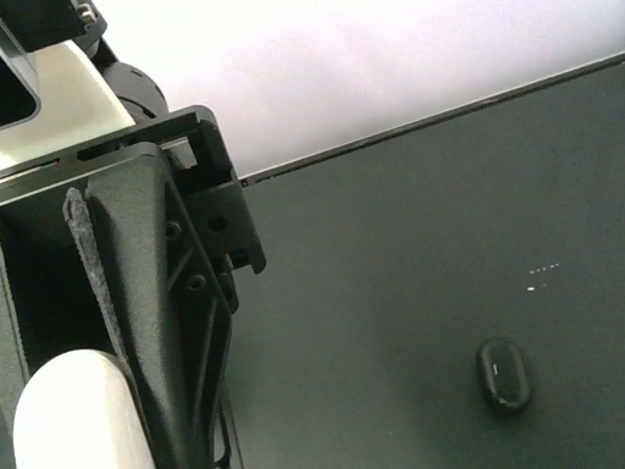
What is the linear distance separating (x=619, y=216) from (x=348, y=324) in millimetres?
308

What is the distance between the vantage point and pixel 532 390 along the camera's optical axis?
17.74 inches

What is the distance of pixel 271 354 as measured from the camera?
20.10 inches

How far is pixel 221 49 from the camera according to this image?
2.046 ft

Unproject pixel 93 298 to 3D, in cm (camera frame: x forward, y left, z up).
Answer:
(15.8, 6.6, -1.9)

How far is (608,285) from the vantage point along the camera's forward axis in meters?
0.506

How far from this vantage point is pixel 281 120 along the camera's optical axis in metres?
0.719

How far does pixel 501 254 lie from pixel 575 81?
0.328m

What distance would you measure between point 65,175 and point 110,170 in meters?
0.014

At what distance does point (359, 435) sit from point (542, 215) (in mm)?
310

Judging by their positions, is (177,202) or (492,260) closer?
(177,202)

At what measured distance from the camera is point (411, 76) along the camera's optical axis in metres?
0.733

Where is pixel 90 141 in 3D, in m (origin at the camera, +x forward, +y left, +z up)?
(0.160, 0.068, 0.029)

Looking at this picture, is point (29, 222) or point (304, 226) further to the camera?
point (304, 226)

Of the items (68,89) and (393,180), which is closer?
(68,89)

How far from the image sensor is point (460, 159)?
2.141ft

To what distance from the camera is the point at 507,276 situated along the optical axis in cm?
52.9
